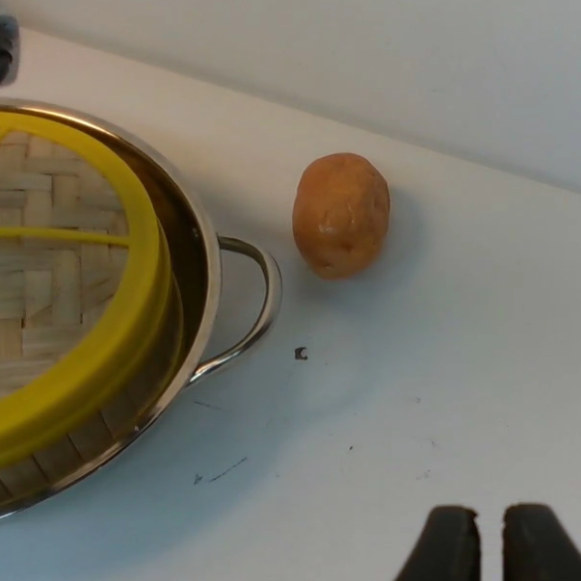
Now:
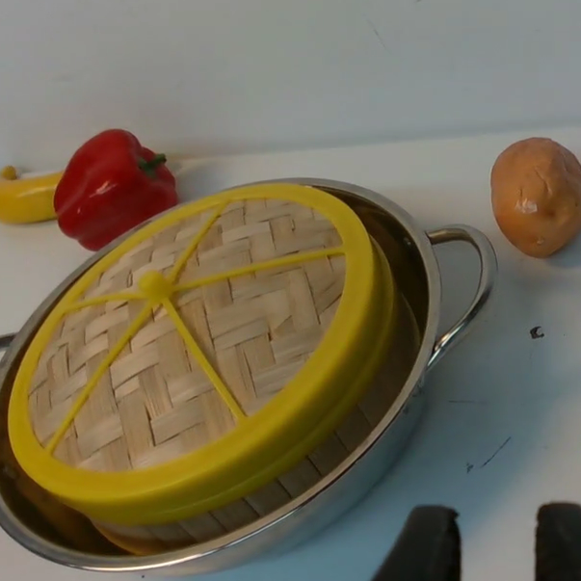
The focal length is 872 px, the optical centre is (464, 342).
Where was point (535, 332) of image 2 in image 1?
[299, 353]
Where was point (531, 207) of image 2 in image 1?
[330, 232]
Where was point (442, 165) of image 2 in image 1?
[255, 130]
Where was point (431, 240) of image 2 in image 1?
[220, 243]
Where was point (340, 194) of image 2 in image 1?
[138, 163]
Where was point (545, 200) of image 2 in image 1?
[346, 232]
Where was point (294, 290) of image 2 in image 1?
[61, 275]
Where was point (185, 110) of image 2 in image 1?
out of view
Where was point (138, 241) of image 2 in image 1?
out of view
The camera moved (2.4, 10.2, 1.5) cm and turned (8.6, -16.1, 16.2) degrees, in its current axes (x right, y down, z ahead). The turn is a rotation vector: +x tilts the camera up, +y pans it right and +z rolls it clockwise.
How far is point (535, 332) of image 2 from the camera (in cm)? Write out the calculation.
Same point in image 1: (299, 353)
Lens distortion: small
Without the rotation = (299, 353) rotated by (-8.6, 16.1, -16.2) degrees = (571, 495)
Shift in y = 495 - 332 = 163 px
Pixels from centre = 495 - 342 = 153 px
Depth = (focal length * move down - pixels from centre * move ahead) / shift = (872 * 10.2 - 153 * 1.5) / 163 = (8894.4 - 229.5) / 163 = 8664.9 / 163 = 53.2 cm
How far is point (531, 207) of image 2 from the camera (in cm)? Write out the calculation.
Same point in image 1: (330, 232)
Lens distortion: small
Without the rotation = (330, 232) rotated by (-8.6, 16.1, -16.2) degrees = (567, 370)
Shift in y = 370 - 207 = 163 px
Pixels from centre = 370 - 342 = 28 px
Depth = (focal length * move down - pixels from centre * move ahead) / shift = (872 * 10.2 - 28 * 1.5) / 163 = (8894.4 - 42) / 163 = 8852.4 / 163 = 54.3 cm
